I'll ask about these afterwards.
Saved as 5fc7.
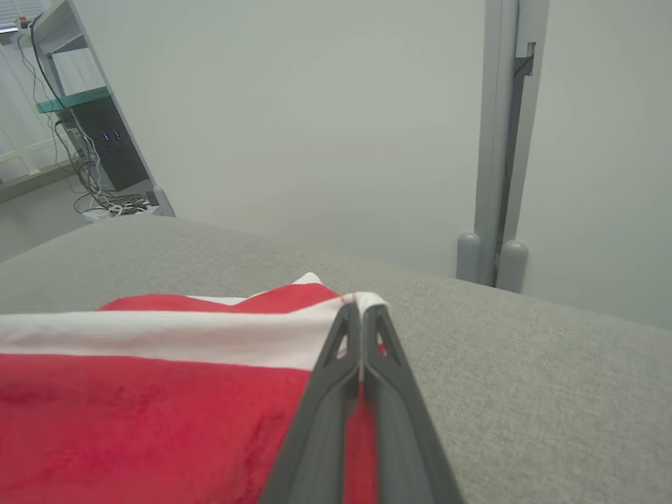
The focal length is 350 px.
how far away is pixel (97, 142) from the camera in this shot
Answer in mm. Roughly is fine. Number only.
1886
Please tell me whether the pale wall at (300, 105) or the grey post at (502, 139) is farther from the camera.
pale wall
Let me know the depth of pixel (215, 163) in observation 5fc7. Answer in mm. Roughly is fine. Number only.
895
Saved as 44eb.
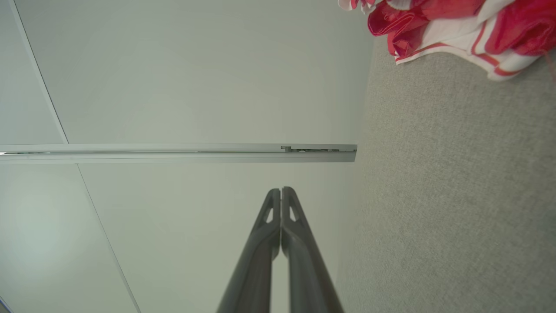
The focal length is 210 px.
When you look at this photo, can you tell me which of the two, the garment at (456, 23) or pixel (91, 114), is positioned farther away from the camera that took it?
pixel (91, 114)
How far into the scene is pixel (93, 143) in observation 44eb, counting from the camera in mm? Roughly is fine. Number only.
739
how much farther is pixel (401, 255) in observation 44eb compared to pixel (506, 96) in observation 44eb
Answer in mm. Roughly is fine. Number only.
107
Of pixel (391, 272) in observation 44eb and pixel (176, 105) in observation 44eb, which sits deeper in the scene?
pixel (176, 105) in observation 44eb
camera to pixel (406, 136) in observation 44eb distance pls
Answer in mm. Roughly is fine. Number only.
227
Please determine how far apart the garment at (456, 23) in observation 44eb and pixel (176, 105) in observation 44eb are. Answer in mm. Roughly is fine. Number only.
715
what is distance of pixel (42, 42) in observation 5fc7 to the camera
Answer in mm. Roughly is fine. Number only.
1452
